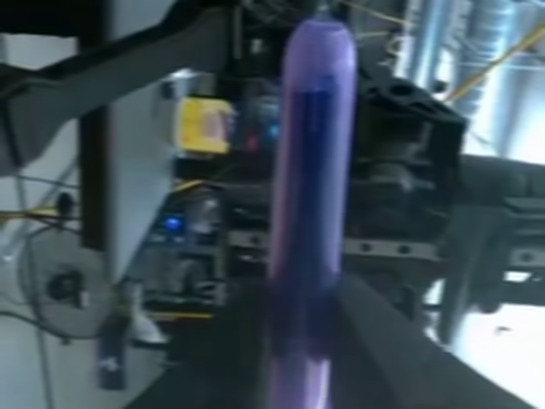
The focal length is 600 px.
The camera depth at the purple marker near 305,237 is 9 centimeters.
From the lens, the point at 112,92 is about 52 centimeters away.
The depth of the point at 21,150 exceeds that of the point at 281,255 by 36 centimeters.
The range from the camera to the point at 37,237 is 273 centimeters.
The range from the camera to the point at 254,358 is 7 centimeters.
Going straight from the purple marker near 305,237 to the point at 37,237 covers 287 centimeters.
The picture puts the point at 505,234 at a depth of 30 centimeters.
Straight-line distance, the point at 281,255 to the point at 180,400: 4 centimeters.
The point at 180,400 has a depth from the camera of 6 centimeters.
